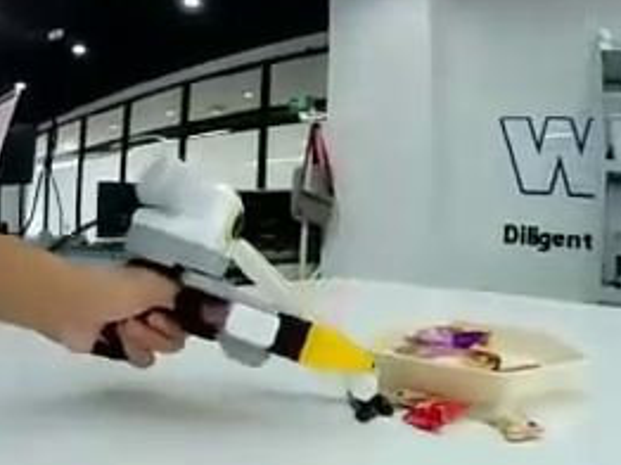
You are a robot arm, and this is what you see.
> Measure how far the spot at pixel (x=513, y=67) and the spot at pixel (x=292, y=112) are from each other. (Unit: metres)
roughly 1.838 metres
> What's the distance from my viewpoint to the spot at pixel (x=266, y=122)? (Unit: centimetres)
roughly 406.4 centimetres
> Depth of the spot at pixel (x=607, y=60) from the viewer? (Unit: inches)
roughly 76.4 inches
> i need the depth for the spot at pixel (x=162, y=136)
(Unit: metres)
roughly 4.694 metres
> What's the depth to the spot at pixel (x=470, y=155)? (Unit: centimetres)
roughly 276.2 centimetres
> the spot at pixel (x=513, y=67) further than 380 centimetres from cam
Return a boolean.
false
